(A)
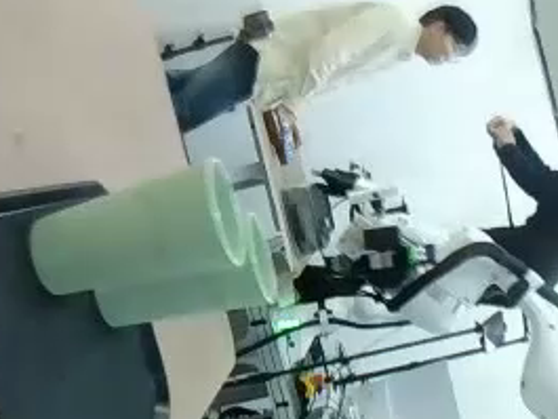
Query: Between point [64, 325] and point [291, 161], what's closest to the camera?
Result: point [64, 325]
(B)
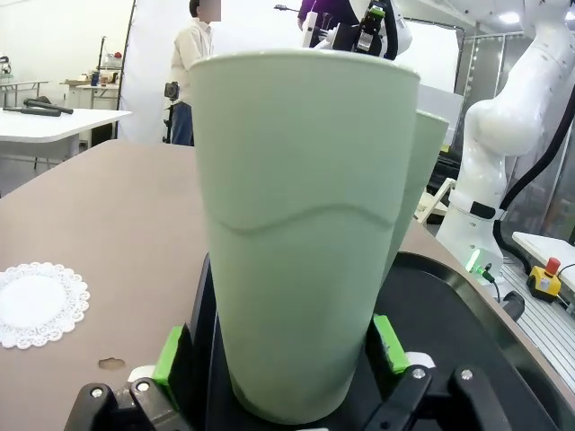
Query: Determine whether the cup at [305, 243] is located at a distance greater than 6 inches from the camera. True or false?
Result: false
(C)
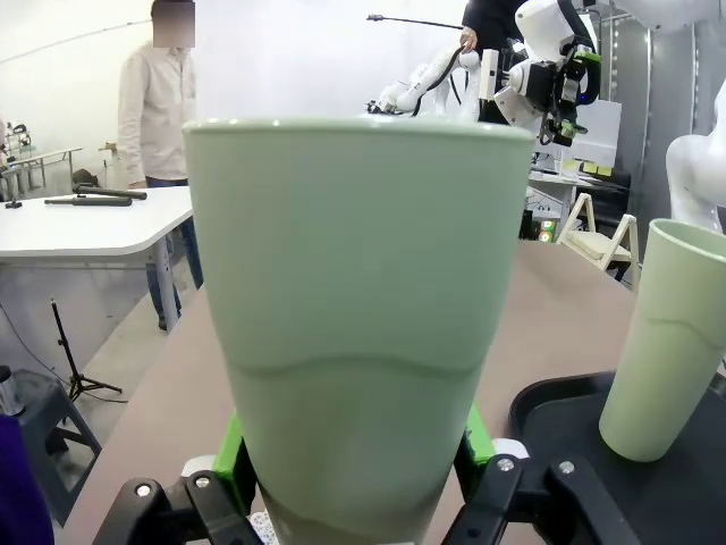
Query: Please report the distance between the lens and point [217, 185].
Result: ~2.4 inches
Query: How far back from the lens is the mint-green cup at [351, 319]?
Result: ~2.7 inches
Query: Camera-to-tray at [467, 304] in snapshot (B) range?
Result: ~11.1 inches
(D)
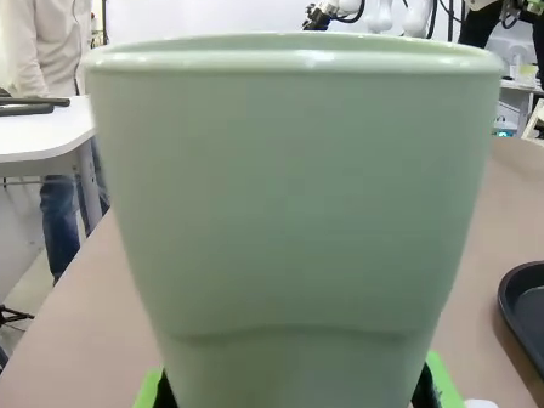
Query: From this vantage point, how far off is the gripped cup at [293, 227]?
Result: ~2.4 inches
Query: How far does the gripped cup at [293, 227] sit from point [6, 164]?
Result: ~30.8 inches
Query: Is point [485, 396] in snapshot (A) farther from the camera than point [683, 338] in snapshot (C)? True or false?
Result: true
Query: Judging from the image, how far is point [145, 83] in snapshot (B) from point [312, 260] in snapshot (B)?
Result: ~126.4 inches
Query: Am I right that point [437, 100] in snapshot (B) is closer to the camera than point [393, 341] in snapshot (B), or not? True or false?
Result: false
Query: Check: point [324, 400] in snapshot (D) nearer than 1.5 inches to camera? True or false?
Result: false
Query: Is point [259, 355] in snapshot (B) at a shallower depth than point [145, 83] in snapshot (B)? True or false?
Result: true
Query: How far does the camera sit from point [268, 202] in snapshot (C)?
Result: ~2.3 inches
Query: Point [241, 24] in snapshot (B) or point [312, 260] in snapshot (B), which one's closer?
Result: point [312, 260] in snapshot (B)
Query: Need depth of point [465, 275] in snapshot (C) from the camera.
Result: ~2.7 inches
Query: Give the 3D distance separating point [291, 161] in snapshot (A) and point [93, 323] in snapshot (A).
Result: ~78.4 inches
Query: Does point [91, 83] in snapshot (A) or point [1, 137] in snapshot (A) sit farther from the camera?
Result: point [91, 83] in snapshot (A)
